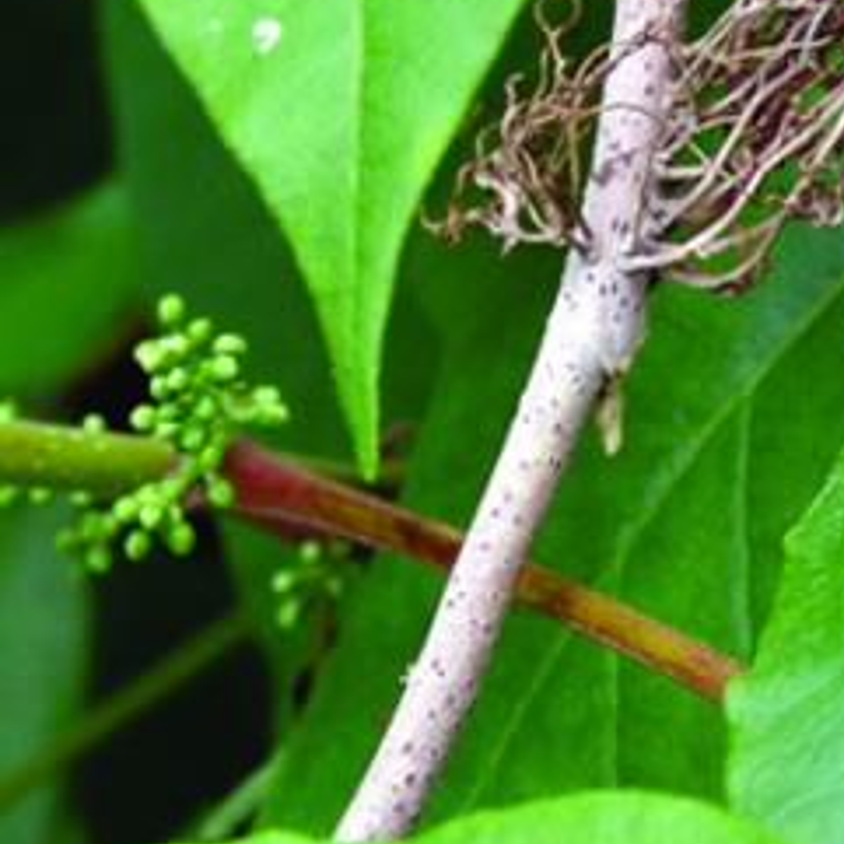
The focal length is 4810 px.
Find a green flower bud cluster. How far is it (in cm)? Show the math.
Location: (187, 429)
Opposite edges: (106, 572), (229, 334)
Apparent size = √((229 - 106)² + (572 - 334)²) = 268 px
Physical size ≈ 1.7 cm
Distance = focal length · physical size / apparent size = 4810 · 1.7 / 268 = 30.5 cm
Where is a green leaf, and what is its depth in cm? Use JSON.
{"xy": [821, 292], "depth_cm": 31.7}
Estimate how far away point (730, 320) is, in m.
0.319
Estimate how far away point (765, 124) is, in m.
0.293
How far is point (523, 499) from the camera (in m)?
0.275
